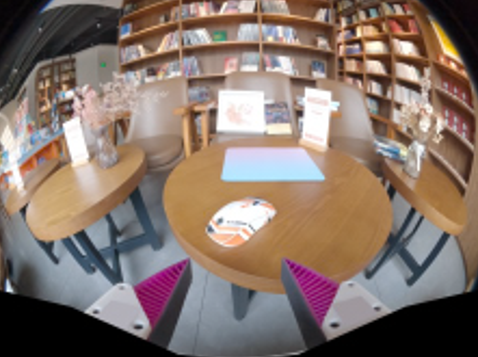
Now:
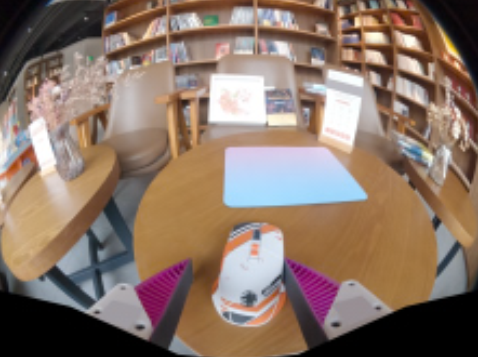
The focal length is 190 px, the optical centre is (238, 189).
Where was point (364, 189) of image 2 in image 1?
[324, 174]
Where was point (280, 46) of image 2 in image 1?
[282, 61]
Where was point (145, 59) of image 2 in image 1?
[160, 71]
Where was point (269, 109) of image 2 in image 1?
[267, 120]
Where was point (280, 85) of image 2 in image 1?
[278, 99]
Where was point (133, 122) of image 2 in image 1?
[151, 129]
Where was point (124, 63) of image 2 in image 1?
[140, 74]
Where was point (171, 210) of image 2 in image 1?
[188, 183]
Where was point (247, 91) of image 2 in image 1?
[250, 105]
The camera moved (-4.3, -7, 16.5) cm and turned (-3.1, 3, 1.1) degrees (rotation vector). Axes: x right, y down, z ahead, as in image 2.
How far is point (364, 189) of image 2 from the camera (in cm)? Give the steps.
In image 1: (324, 174)
Lens distortion: too large to triangulate
Estimated depth ≈ 31.5 cm
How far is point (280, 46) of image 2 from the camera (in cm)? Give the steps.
In image 1: (282, 61)
Lens distortion: too large to triangulate
Estimated depth ≈ 141.7 cm
